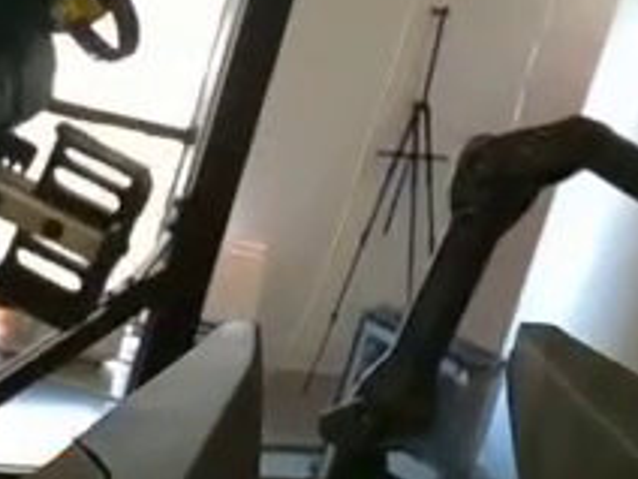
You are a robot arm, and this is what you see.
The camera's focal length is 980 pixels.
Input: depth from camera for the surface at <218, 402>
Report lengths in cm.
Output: 8.2
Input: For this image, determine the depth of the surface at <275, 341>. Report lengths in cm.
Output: 383.6
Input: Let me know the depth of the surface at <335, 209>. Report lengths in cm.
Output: 379.5
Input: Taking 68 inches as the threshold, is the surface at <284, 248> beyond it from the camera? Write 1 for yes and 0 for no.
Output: 1
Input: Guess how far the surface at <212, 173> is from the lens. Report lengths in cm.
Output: 77.9
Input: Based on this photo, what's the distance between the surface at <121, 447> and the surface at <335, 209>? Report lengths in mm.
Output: 3725
